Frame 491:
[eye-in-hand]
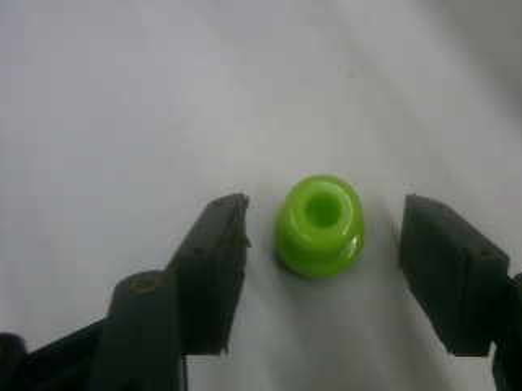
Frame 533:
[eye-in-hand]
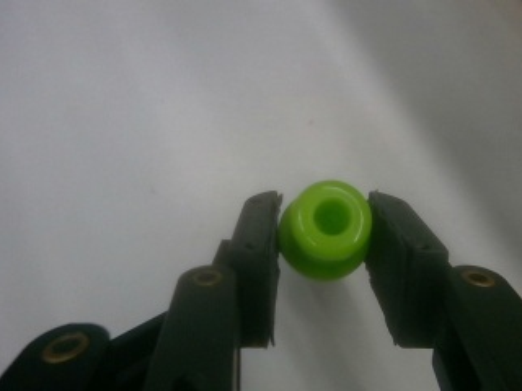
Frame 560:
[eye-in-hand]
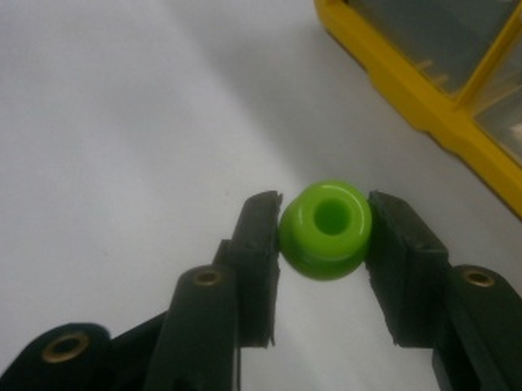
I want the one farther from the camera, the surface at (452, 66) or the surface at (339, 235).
the surface at (452, 66)

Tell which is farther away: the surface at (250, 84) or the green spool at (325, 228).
the surface at (250, 84)

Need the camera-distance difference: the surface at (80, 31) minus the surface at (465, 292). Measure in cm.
21.2 centimeters

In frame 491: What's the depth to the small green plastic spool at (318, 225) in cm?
9.9 centimeters

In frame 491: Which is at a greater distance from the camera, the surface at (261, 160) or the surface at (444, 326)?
the surface at (261, 160)

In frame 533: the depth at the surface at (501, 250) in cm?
12.9 centimeters

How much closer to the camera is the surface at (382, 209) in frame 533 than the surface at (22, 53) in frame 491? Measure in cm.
6.2 centimeters

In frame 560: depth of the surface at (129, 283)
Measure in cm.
18.5 centimeters

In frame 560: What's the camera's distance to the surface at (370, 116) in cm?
23.4 centimeters

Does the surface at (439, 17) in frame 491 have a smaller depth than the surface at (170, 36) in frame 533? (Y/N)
Y

